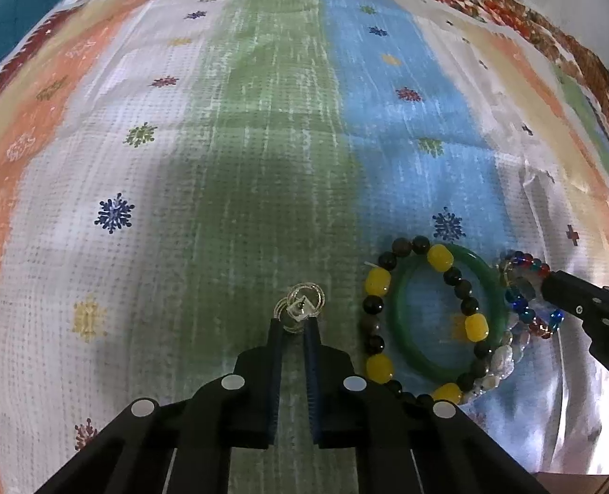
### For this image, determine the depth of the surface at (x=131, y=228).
127 mm or so.

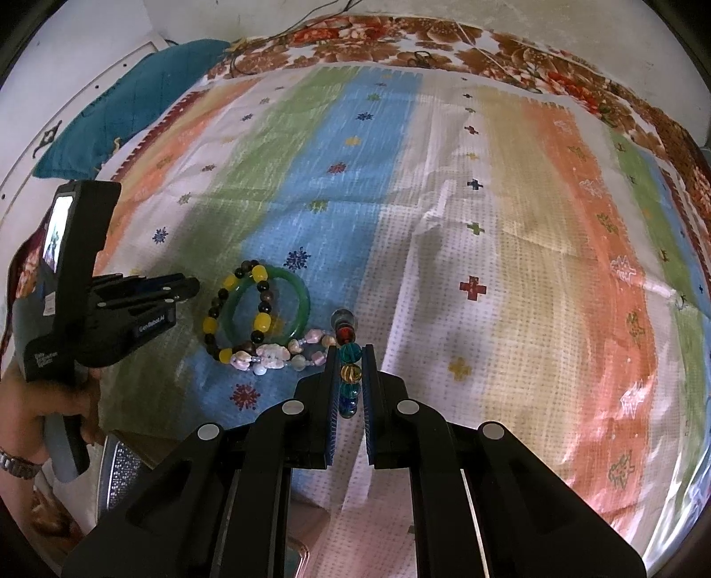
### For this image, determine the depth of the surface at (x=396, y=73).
389 mm or so.

